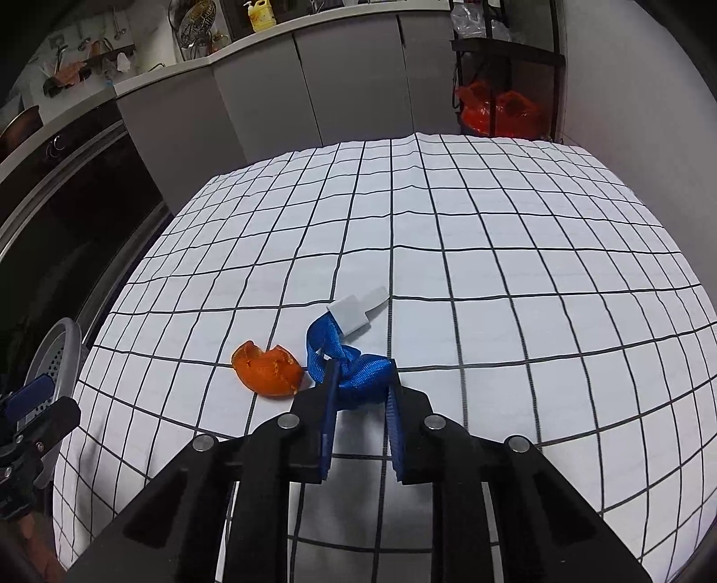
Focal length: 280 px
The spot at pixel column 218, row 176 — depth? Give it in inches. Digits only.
16.3

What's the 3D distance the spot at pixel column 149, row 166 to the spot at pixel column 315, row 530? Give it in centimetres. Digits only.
85.9

